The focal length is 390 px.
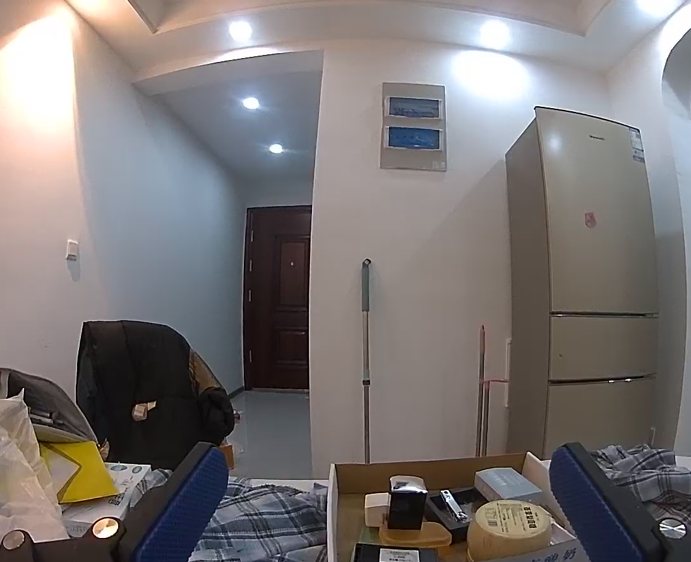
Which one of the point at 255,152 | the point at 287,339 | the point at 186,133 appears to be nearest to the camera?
the point at 186,133

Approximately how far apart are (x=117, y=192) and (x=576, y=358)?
2525mm

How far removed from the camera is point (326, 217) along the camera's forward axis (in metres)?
1.81

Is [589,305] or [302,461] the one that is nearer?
[589,305]

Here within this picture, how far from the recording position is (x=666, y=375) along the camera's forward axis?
1.31 meters

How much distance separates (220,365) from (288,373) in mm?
891

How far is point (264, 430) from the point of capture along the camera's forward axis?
2.84 meters

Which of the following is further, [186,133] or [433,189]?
[186,133]

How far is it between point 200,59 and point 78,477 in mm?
2351

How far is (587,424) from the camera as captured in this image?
45.91 inches

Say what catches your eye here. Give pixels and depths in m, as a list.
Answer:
- black flat box (388,555): 0.240 m
- dark jacket (138,392): 1.268 m
- pale blue case (508,485): 0.322 m
- round yellow tin (509,530): 0.234 m
- fridge (587,285): 1.210 m
- black lighter-like block (407,503): 0.280 m

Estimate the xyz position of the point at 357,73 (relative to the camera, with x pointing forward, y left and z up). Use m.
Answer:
(1.875, -0.037, 1.116)

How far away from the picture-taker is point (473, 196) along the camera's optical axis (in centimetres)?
176.5

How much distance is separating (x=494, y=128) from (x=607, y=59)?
3.074 ft

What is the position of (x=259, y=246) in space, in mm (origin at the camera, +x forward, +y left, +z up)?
(4501, 1008, 420)

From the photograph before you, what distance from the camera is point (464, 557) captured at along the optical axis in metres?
0.26

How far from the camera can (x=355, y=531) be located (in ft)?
1.01

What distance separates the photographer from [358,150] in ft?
6.00
